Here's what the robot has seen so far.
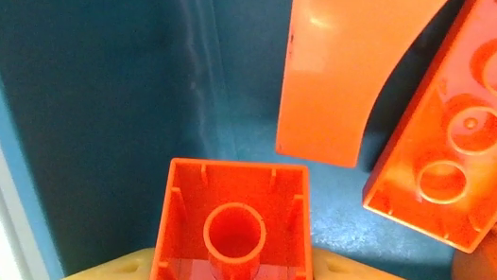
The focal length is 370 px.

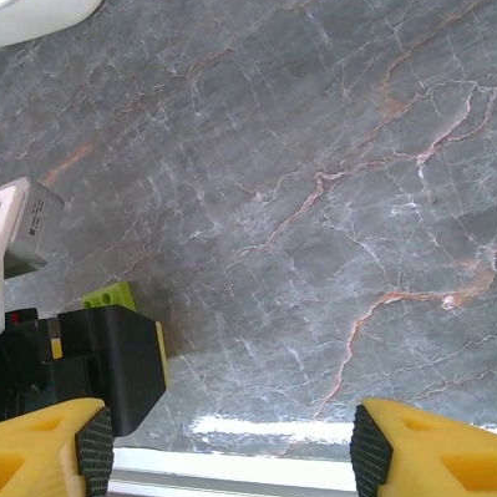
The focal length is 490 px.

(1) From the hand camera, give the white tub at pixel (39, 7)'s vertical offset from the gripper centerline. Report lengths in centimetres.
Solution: Up: 7.0 cm
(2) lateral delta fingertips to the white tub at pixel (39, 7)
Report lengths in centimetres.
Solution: Left: 10.8 cm
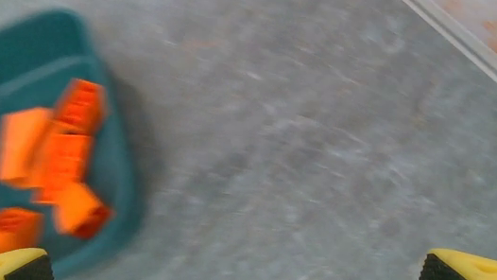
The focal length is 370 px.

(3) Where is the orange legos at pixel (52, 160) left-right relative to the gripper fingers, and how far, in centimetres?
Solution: Left: 16.1 cm
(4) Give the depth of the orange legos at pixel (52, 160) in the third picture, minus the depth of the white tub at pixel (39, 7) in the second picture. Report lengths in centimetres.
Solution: 4.9 cm
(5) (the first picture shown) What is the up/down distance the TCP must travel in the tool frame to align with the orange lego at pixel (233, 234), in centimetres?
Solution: Up: 1.1 cm
